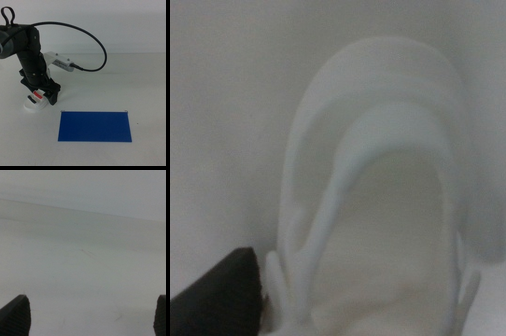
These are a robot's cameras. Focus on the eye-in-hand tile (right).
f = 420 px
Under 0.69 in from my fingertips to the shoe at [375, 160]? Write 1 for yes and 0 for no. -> 0
